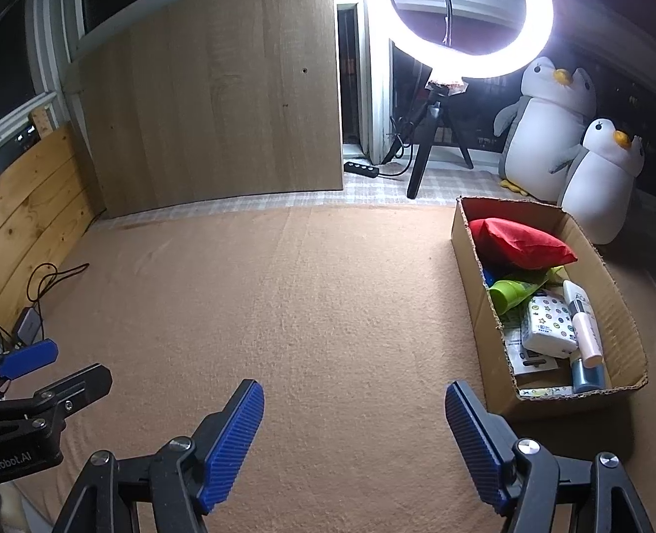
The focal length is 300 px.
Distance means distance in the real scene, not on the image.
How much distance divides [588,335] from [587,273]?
123 millimetres

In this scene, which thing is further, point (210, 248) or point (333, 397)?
point (210, 248)

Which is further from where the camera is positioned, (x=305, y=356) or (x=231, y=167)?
(x=231, y=167)

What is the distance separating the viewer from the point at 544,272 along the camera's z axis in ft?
0.91

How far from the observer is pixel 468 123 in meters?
0.52

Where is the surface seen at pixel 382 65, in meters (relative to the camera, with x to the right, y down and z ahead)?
(0.083, -0.352, 0.436)

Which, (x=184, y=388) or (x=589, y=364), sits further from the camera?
(x=184, y=388)

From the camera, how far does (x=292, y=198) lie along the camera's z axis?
1.638ft

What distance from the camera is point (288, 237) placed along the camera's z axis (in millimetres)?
418

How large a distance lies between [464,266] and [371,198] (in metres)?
0.21

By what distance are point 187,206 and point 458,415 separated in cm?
57.8

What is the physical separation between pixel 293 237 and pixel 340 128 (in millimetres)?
192

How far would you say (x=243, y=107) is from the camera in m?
0.44

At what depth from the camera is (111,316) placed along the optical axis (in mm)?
355

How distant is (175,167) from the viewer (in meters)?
0.51

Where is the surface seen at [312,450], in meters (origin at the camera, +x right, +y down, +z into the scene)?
(-0.016, 0.148, 0.215)

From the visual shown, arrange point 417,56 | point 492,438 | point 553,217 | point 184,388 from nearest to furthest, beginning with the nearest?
point 492,438 < point 184,388 < point 553,217 < point 417,56

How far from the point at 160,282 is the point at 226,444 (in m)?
0.38

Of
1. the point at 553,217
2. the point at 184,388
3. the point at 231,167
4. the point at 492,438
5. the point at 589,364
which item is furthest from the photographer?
the point at 231,167

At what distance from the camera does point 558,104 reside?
0.34 m

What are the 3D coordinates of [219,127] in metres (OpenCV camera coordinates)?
(-0.187, -0.241, 0.461)

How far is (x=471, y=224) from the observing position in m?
0.31

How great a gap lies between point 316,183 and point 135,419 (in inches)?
16.98
